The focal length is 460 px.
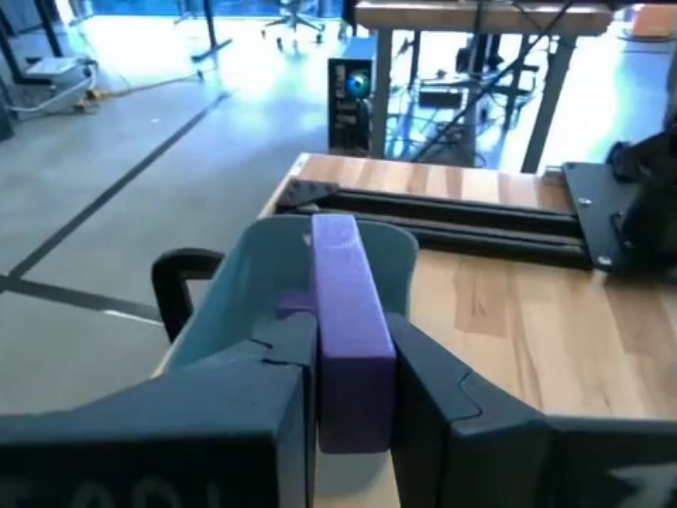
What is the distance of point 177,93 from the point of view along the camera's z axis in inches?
129.70

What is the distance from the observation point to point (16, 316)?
1505mm

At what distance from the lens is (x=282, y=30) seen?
437.4cm

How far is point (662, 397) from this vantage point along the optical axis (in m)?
0.346

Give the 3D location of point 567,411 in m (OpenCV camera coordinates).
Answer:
(0.161, 0.111, 0.335)

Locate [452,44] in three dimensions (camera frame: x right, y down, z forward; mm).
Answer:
(734, -1370, 3064)

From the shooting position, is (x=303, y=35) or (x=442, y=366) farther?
(x=303, y=35)

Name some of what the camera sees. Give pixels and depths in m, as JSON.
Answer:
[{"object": "bin", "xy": [247, 284], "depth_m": 0.374}]

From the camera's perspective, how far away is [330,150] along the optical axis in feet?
8.448

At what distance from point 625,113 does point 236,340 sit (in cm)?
328.2

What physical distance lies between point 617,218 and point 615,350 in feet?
0.530

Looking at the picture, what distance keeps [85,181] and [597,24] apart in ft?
7.407

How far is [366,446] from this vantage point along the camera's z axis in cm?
8.5

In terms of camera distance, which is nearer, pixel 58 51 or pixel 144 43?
pixel 58 51

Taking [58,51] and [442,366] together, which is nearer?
[442,366]

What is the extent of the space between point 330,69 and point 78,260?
150.5cm

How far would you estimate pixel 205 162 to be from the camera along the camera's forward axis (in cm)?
243.5

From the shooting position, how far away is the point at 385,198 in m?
0.526
